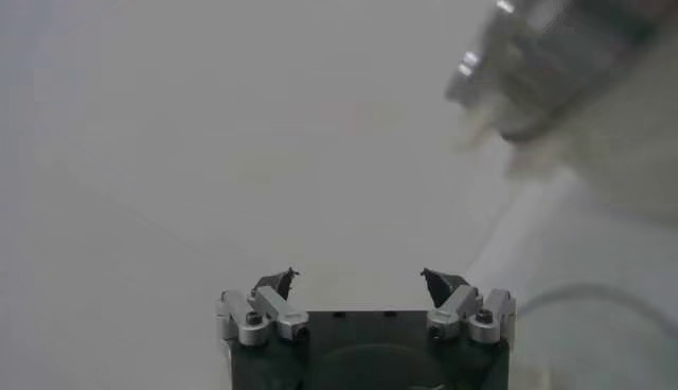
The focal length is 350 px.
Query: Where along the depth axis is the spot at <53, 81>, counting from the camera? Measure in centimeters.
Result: 61.2
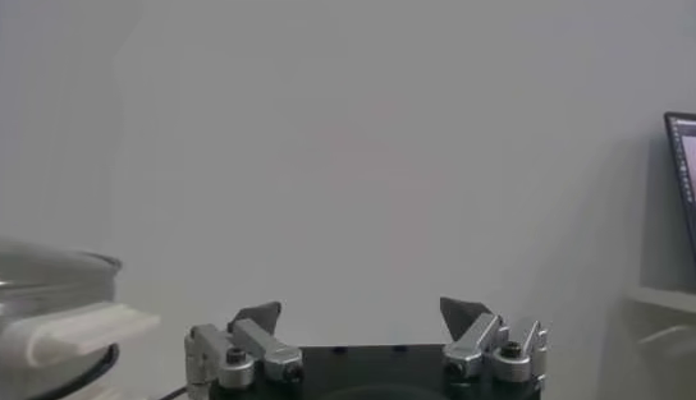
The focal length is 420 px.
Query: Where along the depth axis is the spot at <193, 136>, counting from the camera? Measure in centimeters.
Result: 60.7
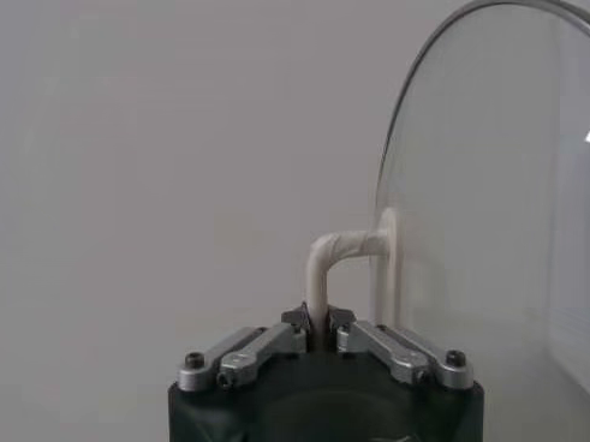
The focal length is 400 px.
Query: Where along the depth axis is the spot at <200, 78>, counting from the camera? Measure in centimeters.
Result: 53.5
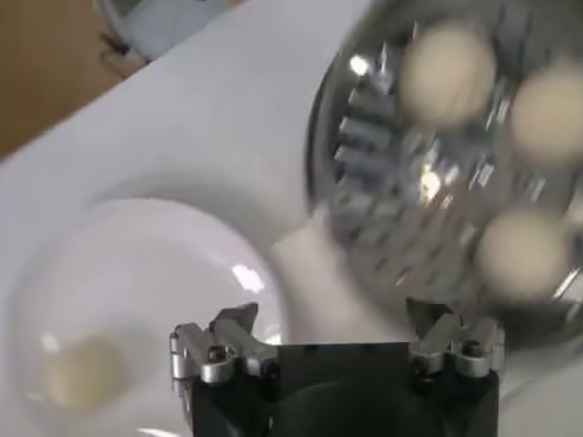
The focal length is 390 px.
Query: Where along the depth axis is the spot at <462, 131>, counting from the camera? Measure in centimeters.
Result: 32.1
